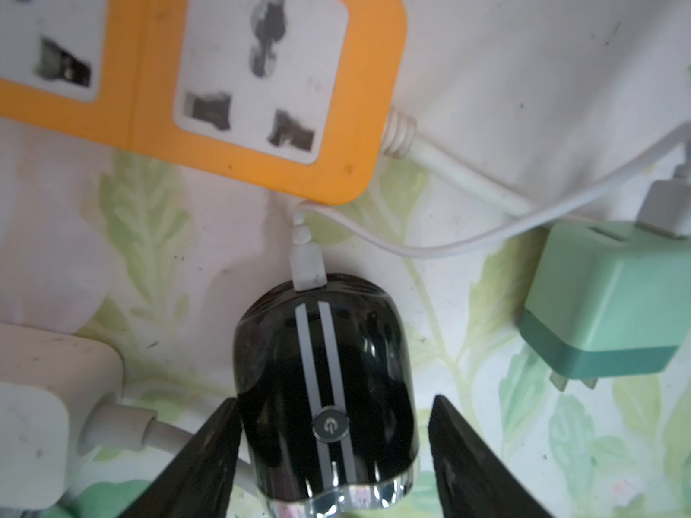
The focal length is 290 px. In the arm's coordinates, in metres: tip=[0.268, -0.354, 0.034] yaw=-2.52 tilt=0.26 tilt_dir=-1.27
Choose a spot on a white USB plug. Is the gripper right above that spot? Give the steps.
White USB plug: pixel (307, 264)
Spot straight below the gripper: (339, 415)
Error right in the image ≈ -0.009 m
Error up in the image ≈ 0.046 m
Image right, in the arm's axes = (cos(yaw), sin(yaw)) = (cos(-2.52), sin(-2.52)) = (-0.813, -0.582)
Image up, in the arm's axes = (-sin(yaw), cos(yaw)) = (0.582, -0.813)
Move = error right * image right + error up * image up = -0.009 * (-0.813, -0.582) + 0.046 * (0.582, -0.813) = (0.034, -0.032) m
Goal = tip + move = (0.268, -0.354) + (0.034, -0.032) = (0.302, -0.386) m
Length of the move = sqrt(0.034^2 + (-0.032)^2) = 0.047 m
Lined up (within 0.02 m)? 0.047 >= 0.02, so no
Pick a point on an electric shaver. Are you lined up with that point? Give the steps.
Electric shaver: pixel (323, 403)
Spot straight below the gripper: (339, 415)
Error right in the image ≈ -0.006 m
Error up in the image ≈ 0.016 m
Image right, in the arm's axes = (cos(yaw), sin(yaw)) = (cos(-2.52), sin(-2.52)) = (-0.813, -0.582)
Image up, in the arm's axes = (-sin(yaw), cos(yaw)) = (0.582, -0.813)
Move = error right * image right + error up * image up = -0.006 * (-0.813, -0.582) + 0.016 * (0.582, -0.813) = (0.014, -0.010) m
Goal = tip + move = (0.268, -0.354) + (0.014, -0.010) = (0.282, -0.364) m
Length of the move = sqrt(0.014^2 + (-0.010)^2) = 0.017 m
Lined up (within 0.02 m)? 0.017 < 0.02, so yes
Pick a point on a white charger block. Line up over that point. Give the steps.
White charger block: pixel (1, 426)
Spot straight below the gripper: (339, 415)
Error right in the image ≈ -0.097 m
Error up in the image ≈ 0.008 m (measured in the arm's xy plane; from this camera angle, the point appears below the landing spot)
Image right, in the arm's axes = (cos(yaw), sin(yaw)) = (cos(-2.52), sin(-2.52)) = (-0.813, -0.582)
Image up, in the arm's axes = (-sin(yaw), cos(yaw)) = (0.582, -0.813)
Move = error right * image right + error up * image up = -0.097 * (-0.813, -0.582) + 0.008 * (0.582, -0.813) = (0.084, 0.050) m
Goal = tip + move = (0.268, -0.354) + (0.084, 0.050) = (0.352, -0.304) m
Length of the move = sqrt(0.084^2 + 0.050^2) = 0.098 m
Lined up before the move (within 0.02 m)? 0.098 >= 0.02, so no
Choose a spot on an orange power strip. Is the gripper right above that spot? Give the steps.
Orange power strip: pixel (148, 126)
Spot straight below the gripper: (339, 415)
Error right in the image ≈ -0.044 m
Error up in the image ≈ 0.082 m
Image right, in the arm's axes = (cos(yaw), sin(yaw)) = (cos(-2.52), sin(-2.52)) = (-0.813, -0.582)
Image up, in the arm's axes = (-sin(yaw), cos(yaw)) = (0.582, -0.813)
Move = error right * image right + error up * image up = -0.044 * (-0.813, -0.582) + 0.082 * (0.582, -0.813) = (0.083, -0.041) m
Goal = tip + move = (0.268, -0.354) + (0.083, -0.041) = (0.351, -0.395) m
Length of the move = sqrt(0.083^2 + (-0.041)^2) = 0.093 m
Lined up (within 0.02 m)? 0.093 >= 0.02, so no
